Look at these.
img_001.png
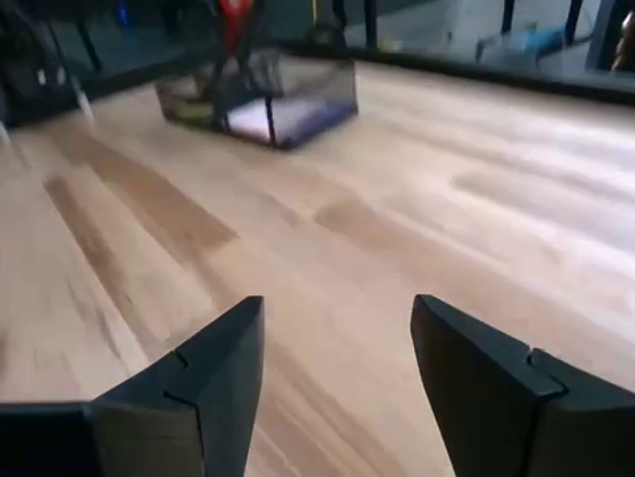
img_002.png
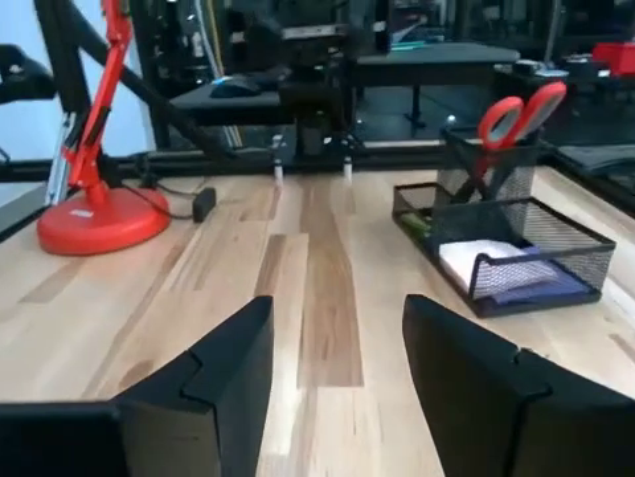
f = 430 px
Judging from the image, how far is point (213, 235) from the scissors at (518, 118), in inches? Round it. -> 13
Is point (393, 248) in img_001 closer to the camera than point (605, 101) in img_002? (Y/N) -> Y
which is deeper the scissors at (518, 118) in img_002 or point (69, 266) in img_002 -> point (69, 266) in img_002
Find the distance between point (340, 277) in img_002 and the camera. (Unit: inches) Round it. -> 16
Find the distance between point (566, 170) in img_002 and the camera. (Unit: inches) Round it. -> 25
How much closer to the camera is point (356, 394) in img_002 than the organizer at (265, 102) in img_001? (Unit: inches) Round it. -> 6
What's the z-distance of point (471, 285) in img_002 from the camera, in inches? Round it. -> 13
